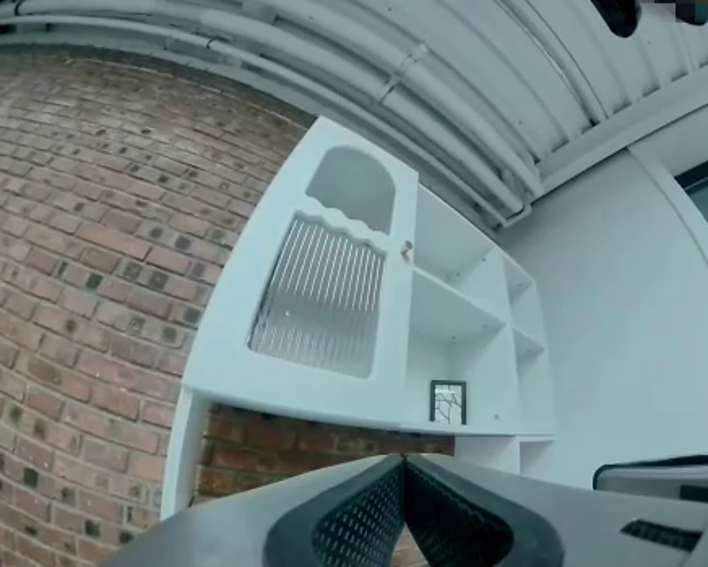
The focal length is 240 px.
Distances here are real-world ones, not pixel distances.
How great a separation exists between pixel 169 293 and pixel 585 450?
4.894 feet

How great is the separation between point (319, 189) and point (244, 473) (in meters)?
0.624

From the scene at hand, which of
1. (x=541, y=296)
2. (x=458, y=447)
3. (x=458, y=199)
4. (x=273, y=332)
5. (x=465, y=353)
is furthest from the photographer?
(x=458, y=199)

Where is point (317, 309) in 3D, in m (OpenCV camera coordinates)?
(-0.053, 0.037, 0.357)

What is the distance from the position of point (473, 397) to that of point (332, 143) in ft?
2.488

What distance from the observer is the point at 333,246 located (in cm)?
42.2

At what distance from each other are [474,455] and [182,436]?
680 mm

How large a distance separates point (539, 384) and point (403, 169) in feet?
2.722

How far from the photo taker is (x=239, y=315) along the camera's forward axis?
29.7 centimetres

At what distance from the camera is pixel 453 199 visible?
1.469 meters

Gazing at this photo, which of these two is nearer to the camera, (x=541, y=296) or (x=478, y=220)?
(x=541, y=296)

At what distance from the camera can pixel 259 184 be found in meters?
0.804

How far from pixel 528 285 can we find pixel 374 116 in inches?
41.00

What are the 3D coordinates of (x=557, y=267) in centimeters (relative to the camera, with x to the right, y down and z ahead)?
(108.4, -13.8, 106.9)

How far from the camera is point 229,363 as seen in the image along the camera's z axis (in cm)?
26.6

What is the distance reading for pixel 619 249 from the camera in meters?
0.780

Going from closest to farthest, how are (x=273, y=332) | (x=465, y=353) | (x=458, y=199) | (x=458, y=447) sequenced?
(x=273, y=332) → (x=458, y=447) → (x=465, y=353) → (x=458, y=199)

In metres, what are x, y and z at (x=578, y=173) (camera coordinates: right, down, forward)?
(1.310, -0.760, 1.107)

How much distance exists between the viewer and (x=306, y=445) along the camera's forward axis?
0.506 meters

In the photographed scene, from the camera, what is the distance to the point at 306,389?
288 millimetres

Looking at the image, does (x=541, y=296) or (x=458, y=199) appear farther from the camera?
(x=458, y=199)

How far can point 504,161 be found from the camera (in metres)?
1.076

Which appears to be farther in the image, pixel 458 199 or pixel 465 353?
pixel 458 199
